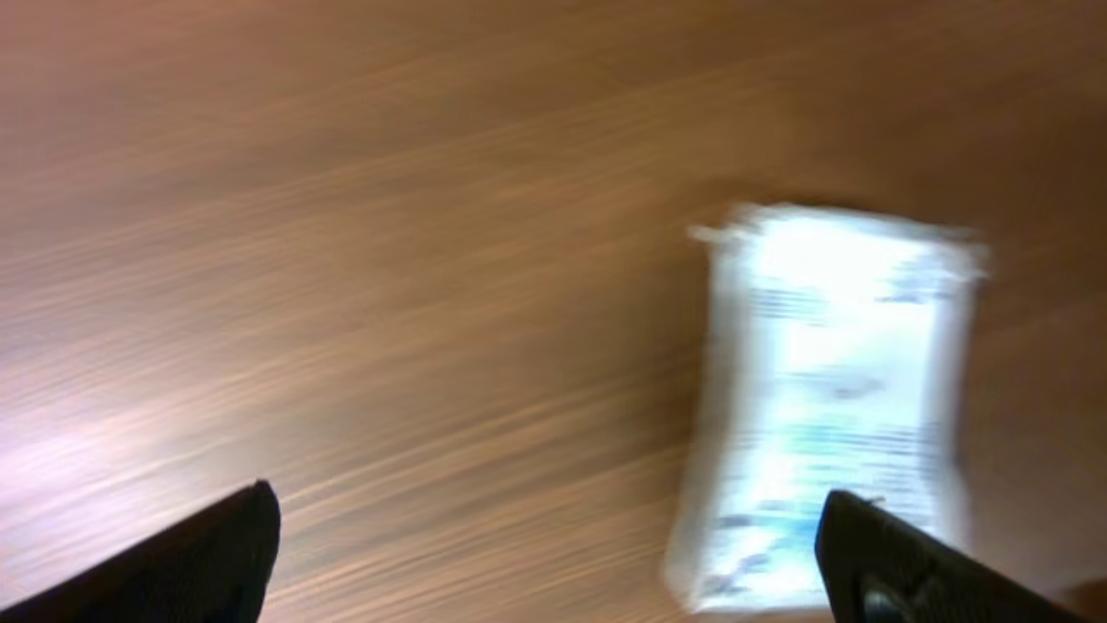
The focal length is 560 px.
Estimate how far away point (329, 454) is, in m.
0.181
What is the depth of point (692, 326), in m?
0.188
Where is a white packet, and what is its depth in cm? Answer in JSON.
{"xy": [829, 407], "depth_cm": 16.9}
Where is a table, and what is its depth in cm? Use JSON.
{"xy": [346, 260], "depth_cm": 18.4}
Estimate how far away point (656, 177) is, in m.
0.190
